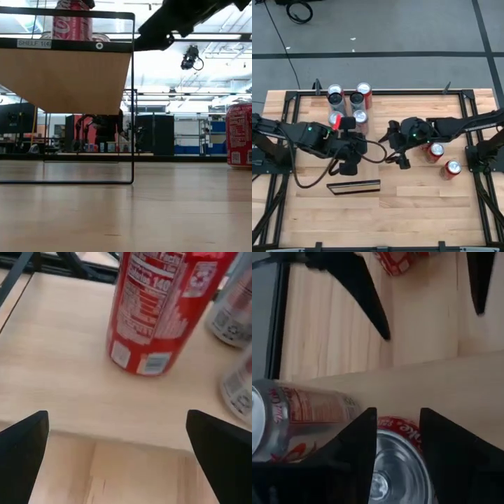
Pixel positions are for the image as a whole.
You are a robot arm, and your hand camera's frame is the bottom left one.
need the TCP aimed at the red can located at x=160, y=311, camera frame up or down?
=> Up.
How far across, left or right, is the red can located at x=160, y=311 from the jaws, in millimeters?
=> Right 30 millimeters.
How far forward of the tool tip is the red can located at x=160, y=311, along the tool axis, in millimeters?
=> 62 millimeters.
